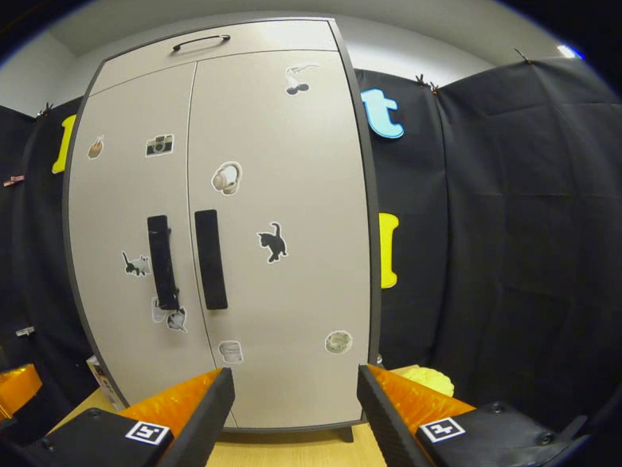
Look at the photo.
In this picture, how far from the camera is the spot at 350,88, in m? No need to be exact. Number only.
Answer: 0.34
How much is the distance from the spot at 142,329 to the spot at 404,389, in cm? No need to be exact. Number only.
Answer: 41
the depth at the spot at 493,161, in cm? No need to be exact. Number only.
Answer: 74
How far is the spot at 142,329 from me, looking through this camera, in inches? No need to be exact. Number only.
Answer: 13
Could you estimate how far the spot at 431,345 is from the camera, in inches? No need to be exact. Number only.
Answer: 40
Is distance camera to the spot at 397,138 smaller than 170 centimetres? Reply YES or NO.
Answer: YES
